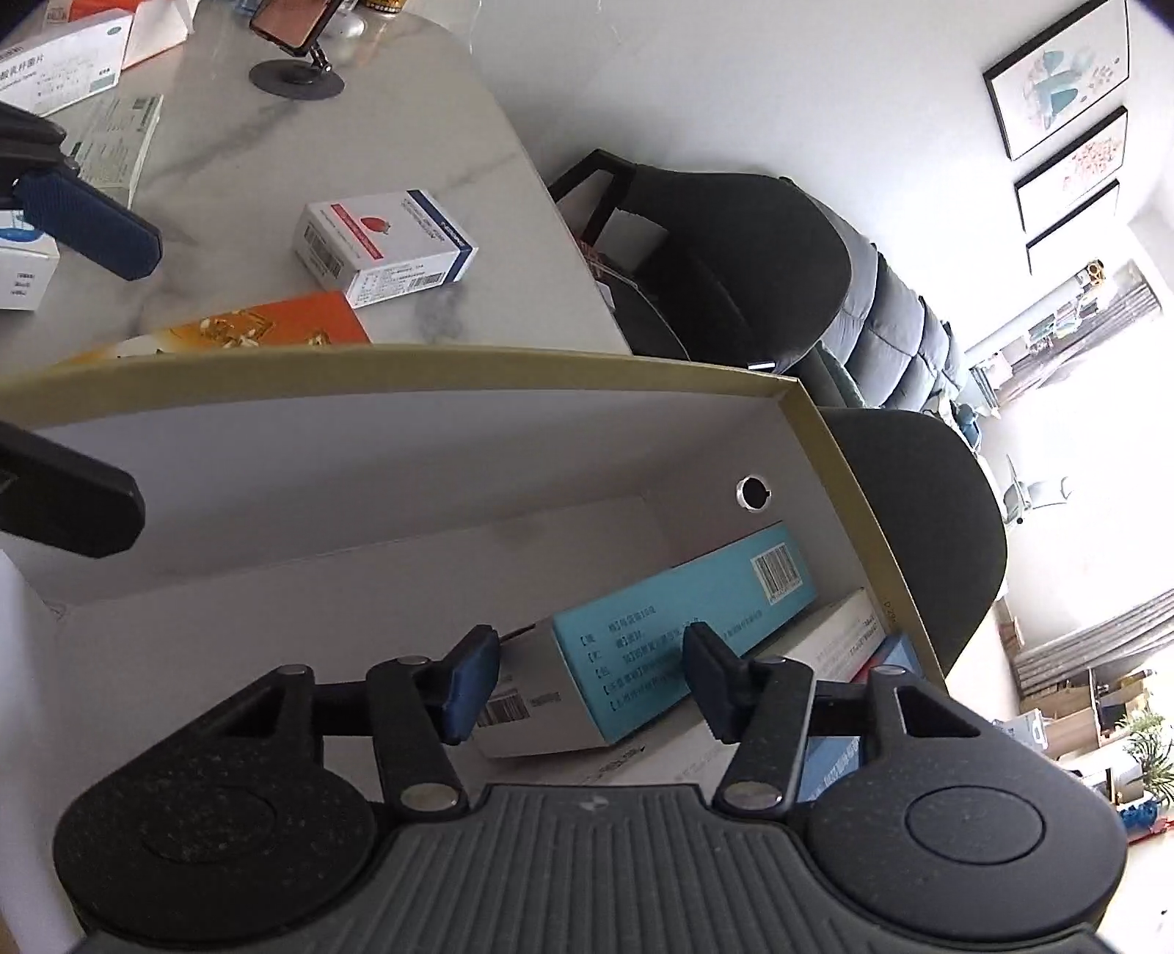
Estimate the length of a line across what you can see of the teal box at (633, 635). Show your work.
Actual span ≈ 3.7 cm
Edge pixels: (615, 591), (665, 711)
Span in the image = √((665 − 615)² + (711 − 591)²) = 130 px
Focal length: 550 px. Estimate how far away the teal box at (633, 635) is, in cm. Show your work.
Depth = focal length × actual span / span in the image = 550 × 3.7 / 130 = 15.7 cm
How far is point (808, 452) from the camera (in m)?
0.24
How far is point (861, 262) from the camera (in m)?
1.29
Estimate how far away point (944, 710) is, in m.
0.07
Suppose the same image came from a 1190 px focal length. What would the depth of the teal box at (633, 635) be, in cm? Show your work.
Depth = focal length × actual span / span in the image = 1190 × 3.7 / 130 = 33.9 cm
